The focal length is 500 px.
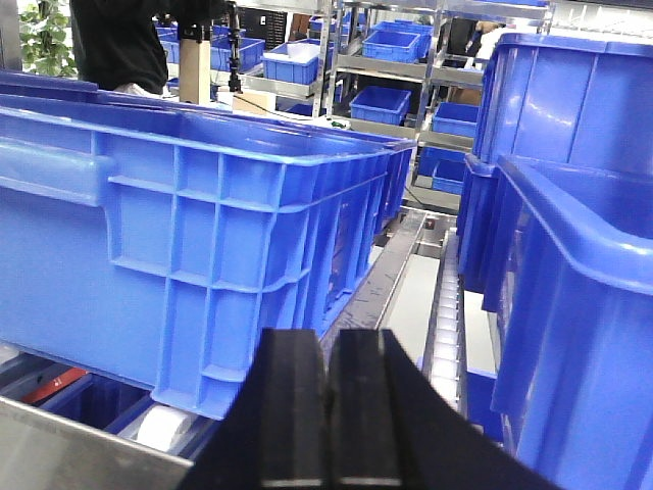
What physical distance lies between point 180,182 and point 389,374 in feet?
0.670

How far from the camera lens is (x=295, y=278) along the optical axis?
0.316m

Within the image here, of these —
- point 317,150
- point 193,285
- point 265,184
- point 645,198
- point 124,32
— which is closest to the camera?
point 265,184

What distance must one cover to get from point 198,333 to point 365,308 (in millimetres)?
214

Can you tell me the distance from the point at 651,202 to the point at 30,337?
1.983 feet

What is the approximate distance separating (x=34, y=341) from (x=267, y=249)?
0.590 feet

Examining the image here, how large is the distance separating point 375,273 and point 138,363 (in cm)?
32.5

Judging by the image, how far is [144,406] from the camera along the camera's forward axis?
332 mm

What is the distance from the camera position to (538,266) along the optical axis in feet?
0.915

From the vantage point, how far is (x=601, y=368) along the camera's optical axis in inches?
7.55

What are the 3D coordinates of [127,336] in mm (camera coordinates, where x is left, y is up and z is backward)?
(120, -66, -305)

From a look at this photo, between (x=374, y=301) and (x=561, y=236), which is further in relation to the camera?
(x=374, y=301)

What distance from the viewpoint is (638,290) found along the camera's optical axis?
17.2 centimetres

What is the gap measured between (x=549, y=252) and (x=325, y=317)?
0.234 metres

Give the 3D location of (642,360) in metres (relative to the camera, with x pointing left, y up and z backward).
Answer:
(-0.116, -0.049, -0.186)

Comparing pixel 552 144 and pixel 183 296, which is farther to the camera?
pixel 552 144

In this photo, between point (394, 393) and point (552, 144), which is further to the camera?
point (552, 144)

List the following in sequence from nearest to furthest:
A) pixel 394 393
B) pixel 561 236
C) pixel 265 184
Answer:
pixel 394 393, pixel 561 236, pixel 265 184

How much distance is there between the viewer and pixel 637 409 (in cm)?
19.1

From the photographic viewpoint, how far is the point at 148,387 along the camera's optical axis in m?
0.311

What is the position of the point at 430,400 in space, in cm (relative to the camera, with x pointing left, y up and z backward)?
(-1.8, -2.9, -8.5)

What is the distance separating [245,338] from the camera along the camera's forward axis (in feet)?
0.949

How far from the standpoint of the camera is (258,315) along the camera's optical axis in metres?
0.285
